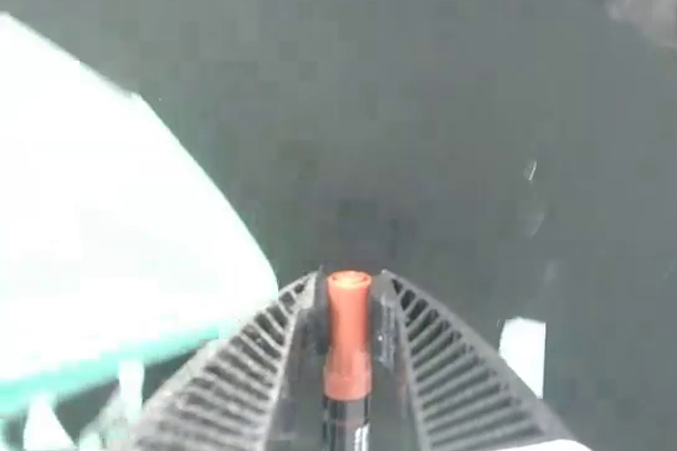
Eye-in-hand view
Please tell me how long the orange cap is. Give it in m. Round it.
0.03 m
Depth-wise, the orange cap or the pouch: which comes first?
the orange cap
How far apart, point to point, are the pouch @ column 113, row 234 and the orange cap @ column 345, row 338 (m)? Round it.
0.18 m
